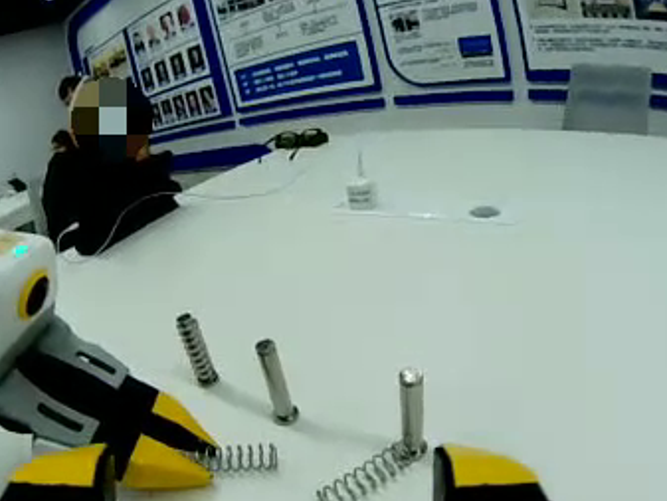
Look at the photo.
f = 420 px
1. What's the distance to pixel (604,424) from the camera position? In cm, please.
roughly 18.8 centimetres
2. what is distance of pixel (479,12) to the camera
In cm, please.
roughly 178.4 centimetres
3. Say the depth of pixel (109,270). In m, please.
roughly 0.548 metres
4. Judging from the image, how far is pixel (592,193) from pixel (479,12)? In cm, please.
roughly 175.0 centimetres
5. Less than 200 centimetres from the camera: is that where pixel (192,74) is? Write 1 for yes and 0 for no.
0
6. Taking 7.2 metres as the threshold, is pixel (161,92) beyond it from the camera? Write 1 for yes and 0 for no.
0
